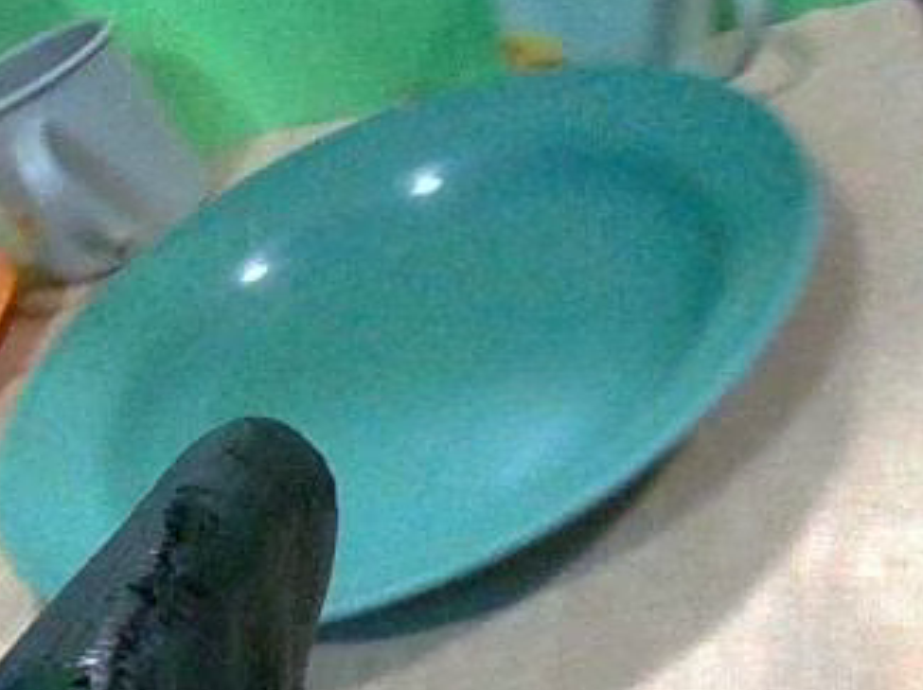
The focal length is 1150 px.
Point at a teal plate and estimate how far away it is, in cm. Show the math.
Position in the image: (458, 379)
Edges: (7, 550), (799, 153)
Apparent span = √((799 - 7)² + (550 - 153)²) = 886 px
Actual span ≈ 22.6 cm
Depth = focal length × actual span / apparent span = 1150 × 22.6 / 886 = 29.3 cm
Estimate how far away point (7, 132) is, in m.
0.411
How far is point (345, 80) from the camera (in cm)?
48.2
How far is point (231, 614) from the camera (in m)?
0.077
